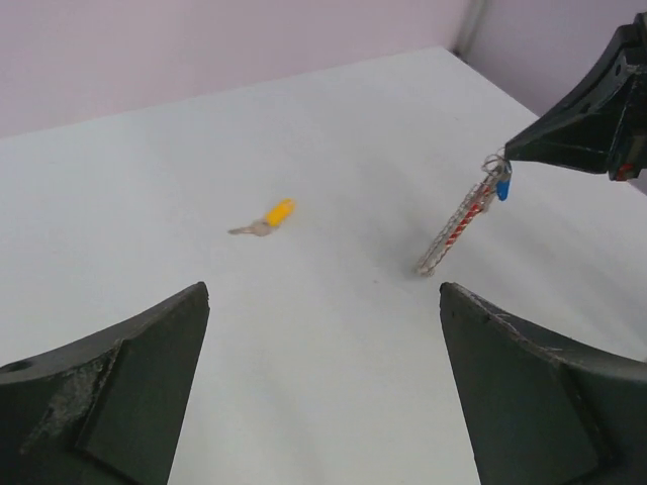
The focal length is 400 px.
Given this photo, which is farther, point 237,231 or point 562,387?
point 237,231

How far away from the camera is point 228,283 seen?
462mm

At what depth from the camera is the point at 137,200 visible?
51.7 cm

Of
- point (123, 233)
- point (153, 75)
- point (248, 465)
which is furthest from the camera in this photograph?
point (153, 75)

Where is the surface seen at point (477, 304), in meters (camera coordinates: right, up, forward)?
(0.046, -0.018, 0.119)

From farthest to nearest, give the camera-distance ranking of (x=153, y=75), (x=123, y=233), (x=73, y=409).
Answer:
(x=153, y=75), (x=123, y=233), (x=73, y=409)

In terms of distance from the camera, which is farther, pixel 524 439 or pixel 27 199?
pixel 27 199

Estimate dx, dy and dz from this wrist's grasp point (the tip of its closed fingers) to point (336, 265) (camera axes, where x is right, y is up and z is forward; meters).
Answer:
(0.013, -0.007, 0.348)

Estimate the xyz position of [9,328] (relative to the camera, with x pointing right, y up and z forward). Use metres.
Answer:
(-0.322, -0.085, 0.397)

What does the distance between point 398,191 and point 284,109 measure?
249mm

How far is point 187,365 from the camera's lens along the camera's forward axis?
0.128m

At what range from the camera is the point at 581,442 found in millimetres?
68

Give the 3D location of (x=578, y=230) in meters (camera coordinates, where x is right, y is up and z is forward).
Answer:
(0.381, 0.022, 0.592)

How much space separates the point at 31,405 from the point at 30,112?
646 mm

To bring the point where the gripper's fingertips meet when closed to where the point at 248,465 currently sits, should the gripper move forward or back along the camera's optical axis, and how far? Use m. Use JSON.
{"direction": "forward", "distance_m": 0.204}

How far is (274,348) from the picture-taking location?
0.422 m

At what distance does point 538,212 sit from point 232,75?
1.802ft

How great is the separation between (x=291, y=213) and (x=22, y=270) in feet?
1.041

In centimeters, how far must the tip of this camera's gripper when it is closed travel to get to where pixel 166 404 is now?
6.4

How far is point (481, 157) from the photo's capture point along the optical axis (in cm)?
66.8

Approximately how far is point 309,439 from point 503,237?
0.383m

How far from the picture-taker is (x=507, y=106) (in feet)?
2.547

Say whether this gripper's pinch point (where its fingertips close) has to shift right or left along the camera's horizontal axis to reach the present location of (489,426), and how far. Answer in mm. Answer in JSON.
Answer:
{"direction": "right", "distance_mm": 46}

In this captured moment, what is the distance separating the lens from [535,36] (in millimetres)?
810

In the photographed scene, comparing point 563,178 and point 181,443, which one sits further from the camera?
point 563,178

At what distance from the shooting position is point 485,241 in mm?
554

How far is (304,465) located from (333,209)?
31.9 cm
